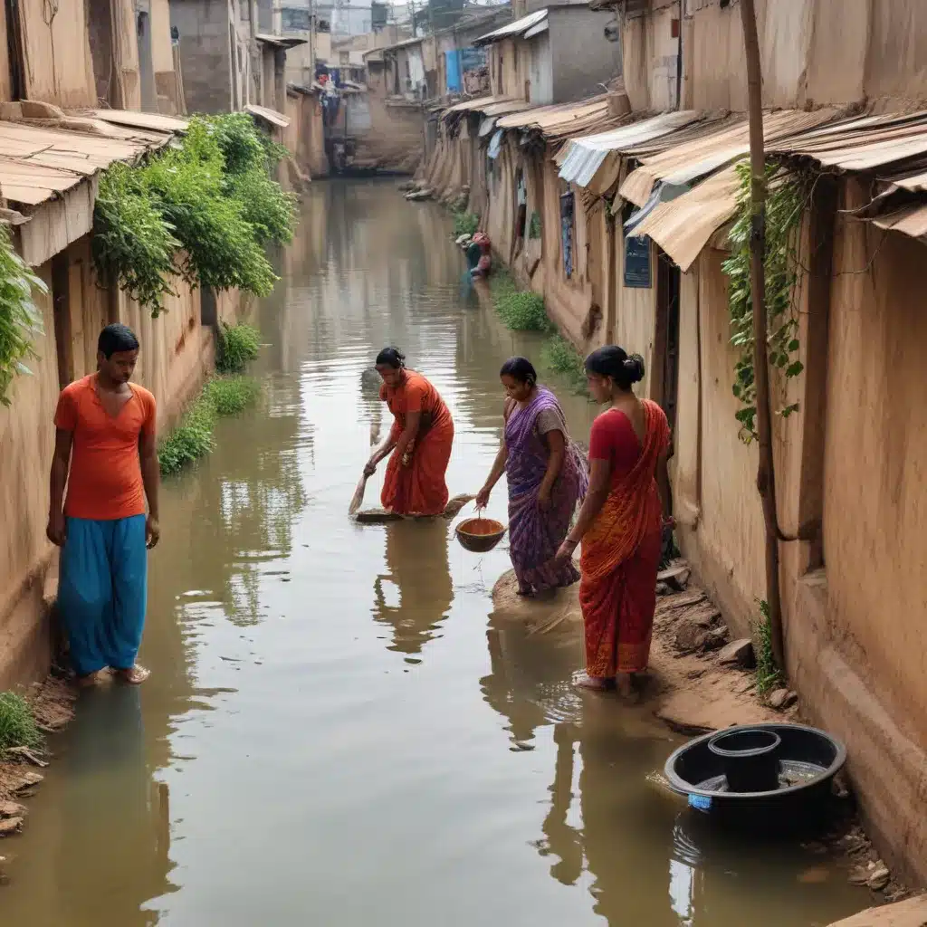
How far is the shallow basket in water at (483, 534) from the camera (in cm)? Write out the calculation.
Edges: (454, 530), (506, 530)
Physical span ≈ 33.4 cm
Apparent span = 506 - 454 = 52 px
Focal length ≈ 1360 px
Depth = focal length · physical span / apparent span = 1360 · 33.4 / 52 = 873.5 cm
